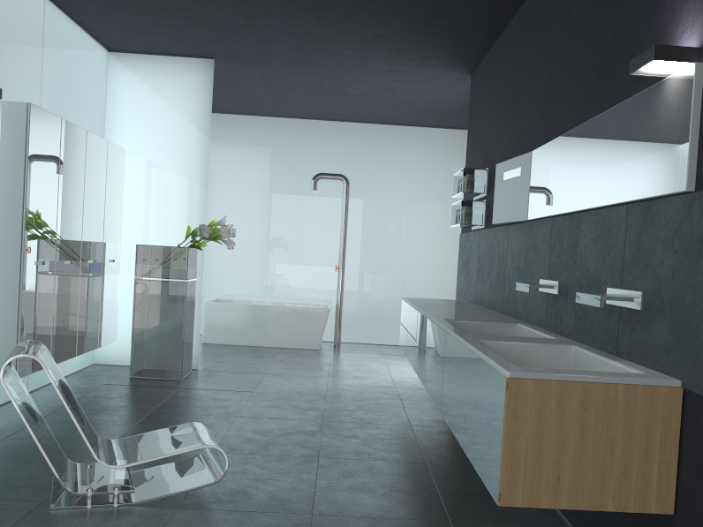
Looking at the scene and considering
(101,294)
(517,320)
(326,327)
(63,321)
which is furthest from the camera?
(326,327)

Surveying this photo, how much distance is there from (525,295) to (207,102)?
5.19 metres

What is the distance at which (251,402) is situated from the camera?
7.72m

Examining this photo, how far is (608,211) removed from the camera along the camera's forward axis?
166 inches

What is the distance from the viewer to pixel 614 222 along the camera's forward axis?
410cm

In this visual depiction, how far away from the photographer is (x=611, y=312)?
13.3 ft

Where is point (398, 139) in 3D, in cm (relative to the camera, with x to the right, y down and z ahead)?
(81, -211, 1341)

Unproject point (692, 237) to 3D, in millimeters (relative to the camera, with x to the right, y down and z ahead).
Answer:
(1392, -104, 3161)

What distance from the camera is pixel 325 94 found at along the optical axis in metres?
11.3

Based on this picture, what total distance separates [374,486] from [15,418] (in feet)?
10.6

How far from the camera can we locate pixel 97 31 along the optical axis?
28.5 feet

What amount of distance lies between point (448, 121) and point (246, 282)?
433 centimetres

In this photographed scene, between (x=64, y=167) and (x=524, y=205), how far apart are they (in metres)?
4.09

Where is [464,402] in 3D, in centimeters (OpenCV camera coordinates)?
(60, 74, 413)

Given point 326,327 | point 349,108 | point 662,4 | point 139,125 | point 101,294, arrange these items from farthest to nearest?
point 326,327 > point 349,108 > point 139,125 > point 101,294 > point 662,4

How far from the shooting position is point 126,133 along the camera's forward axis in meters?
9.54

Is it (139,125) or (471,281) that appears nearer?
(471,281)

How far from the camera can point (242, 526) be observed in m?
4.26

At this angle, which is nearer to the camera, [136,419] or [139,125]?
[136,419]

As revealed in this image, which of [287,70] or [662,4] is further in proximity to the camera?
[287,70]

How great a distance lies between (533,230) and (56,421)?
4.16m

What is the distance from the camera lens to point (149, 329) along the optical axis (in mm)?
8780

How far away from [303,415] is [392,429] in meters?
0.90
